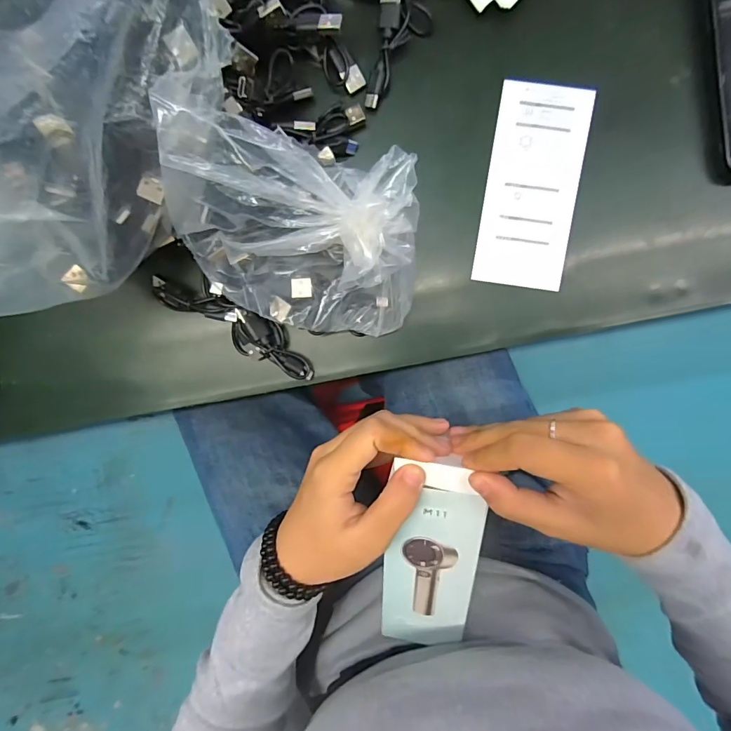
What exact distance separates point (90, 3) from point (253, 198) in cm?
9.4

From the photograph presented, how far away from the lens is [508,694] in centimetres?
21.8

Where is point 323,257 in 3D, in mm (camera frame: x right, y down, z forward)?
(-24, -61, 235)

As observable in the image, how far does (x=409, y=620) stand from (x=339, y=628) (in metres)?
0.087

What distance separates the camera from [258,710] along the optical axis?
28.5cm

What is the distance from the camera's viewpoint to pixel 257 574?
25.8 centimetres

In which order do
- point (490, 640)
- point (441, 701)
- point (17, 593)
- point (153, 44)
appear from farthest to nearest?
point (17, 593)
point (490, 640)
point (441, 701)
point (153, 44)

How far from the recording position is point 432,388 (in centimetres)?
41.9

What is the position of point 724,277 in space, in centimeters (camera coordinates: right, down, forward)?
(22.0, -5.4, 25.7)

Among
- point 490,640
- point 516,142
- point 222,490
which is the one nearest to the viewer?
point 516,142

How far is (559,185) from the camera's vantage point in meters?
0.259

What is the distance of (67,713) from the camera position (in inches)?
43.68

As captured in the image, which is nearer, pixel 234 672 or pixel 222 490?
pixel 234 672

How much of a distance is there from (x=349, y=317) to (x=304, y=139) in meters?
0.104

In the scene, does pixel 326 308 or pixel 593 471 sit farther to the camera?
pixel 326 308

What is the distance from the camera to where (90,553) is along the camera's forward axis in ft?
3.663

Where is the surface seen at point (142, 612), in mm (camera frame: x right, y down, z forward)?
(-608, 673, 1143)

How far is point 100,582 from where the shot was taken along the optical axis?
3.699 ft

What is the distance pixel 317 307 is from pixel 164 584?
1189 mm

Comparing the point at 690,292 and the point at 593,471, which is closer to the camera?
the point at 593,471

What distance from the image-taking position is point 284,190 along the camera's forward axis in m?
0.201

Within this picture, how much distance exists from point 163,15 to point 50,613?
1.459 meters

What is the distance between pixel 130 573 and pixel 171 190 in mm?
1222
